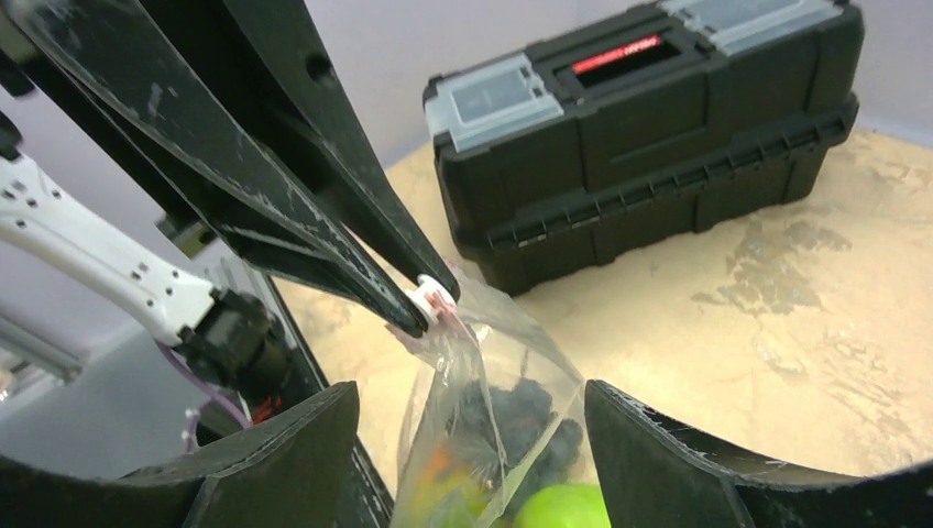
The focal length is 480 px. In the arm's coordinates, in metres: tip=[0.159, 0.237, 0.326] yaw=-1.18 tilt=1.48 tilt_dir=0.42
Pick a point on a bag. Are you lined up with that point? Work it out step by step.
Bag: pixel (496, 385)
Going straight down, the gripper lands at: (467, 387)
Gap right in the picture: about 0.010 m
Gap up in the picture: about -0.002 m
Picture right, in the arm's axes = (cos(yaw), sin(yaw)) = (cos(-1.18), sin(-1.18)) = (0.381, -0.925)
Picture up, in the arm's axes = (-sin(yaw), cos(yaw)) = (0.925, 0.381)
Move = gap right * picture right + gap up * picture up = 0.010 * (0.381, -0.925) + (-0.002) * (0.925, 0.381) = (0.002, -0.010) m
Target = tip + move = (0.159, 0.237) + (0.002, -0.010) = (0.161, 0.227) m
Distance to move = sqrt(0.002^2 + (-0.010)^2) = 0.010 m
Lined up (within 0.02 m)? 0.010 < 0.02, so yes
